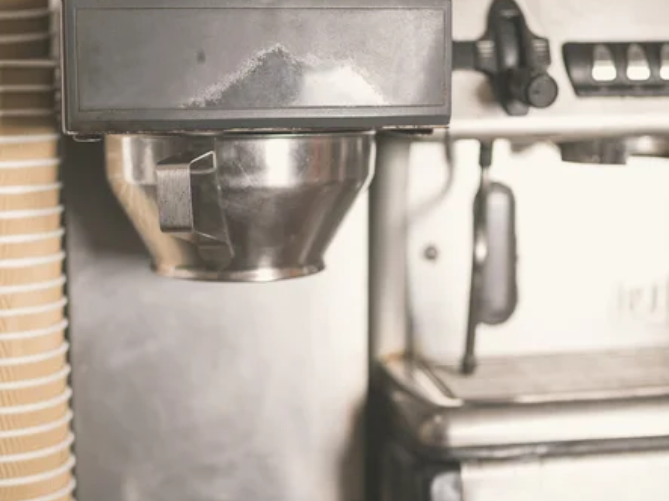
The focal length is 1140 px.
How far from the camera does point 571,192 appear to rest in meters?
1.06

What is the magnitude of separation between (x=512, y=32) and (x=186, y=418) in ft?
1.42

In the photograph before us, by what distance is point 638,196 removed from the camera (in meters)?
1.08

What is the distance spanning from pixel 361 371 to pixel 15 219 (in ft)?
1.12

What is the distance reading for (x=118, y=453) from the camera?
1.00m

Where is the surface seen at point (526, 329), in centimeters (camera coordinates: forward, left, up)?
(107, -18, -7)

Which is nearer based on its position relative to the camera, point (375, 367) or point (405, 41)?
point (405, 41)

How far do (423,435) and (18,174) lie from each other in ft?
1.25

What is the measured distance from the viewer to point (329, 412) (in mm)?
1033

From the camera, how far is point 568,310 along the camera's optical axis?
1078 millimetres

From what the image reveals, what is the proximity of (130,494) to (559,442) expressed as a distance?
1.22ft

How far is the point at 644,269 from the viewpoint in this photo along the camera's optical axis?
1.09 m

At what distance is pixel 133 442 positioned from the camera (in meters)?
1.00

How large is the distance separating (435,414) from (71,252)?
337 mm

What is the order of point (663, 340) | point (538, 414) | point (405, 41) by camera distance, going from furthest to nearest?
point (663, 340) > point (538, 414) > point (405, 41)

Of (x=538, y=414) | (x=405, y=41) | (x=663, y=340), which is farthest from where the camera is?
(x=663, y=340)

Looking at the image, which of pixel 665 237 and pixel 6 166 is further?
pixel 665 237

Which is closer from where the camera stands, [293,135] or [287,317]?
[293,135]

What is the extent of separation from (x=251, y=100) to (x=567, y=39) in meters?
0.32

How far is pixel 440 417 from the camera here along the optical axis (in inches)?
35.9

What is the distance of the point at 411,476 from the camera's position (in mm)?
934

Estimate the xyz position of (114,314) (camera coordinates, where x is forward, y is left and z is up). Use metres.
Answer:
(0.98, 0.19, -0.06)

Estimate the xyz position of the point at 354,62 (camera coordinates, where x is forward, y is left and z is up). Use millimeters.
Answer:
(751, -13, 123)
